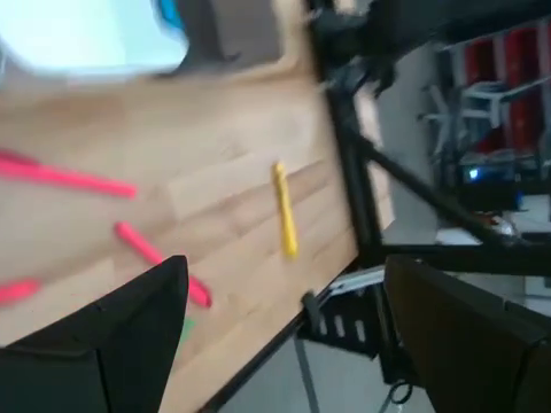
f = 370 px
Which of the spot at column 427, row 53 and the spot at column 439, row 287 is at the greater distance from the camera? spot at column 427, row 53
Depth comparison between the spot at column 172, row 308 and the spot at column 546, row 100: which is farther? spot at column 546, row 100
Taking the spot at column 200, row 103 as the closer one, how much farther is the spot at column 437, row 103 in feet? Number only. 11
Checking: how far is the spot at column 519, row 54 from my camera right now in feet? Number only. 12
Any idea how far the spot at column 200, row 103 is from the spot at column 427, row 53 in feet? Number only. 13
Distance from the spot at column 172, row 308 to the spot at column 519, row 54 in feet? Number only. 15
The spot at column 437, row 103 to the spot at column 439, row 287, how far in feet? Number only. 14
